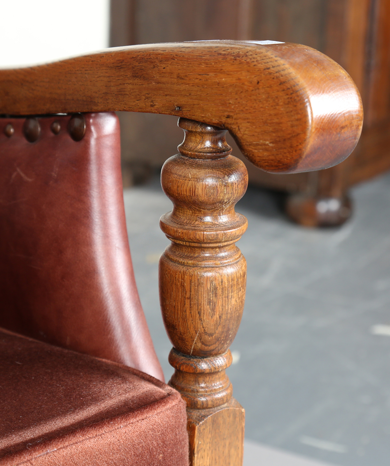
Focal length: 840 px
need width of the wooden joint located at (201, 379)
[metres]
0.056 metres.
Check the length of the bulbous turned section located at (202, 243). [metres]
0.177 metres.
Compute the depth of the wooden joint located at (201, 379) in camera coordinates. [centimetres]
67.9 centimetres.
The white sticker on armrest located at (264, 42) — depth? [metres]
0.598 metres.
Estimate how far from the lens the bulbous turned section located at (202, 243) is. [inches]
24.9 inches.
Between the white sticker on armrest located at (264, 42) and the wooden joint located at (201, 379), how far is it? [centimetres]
27.0 centimetres.
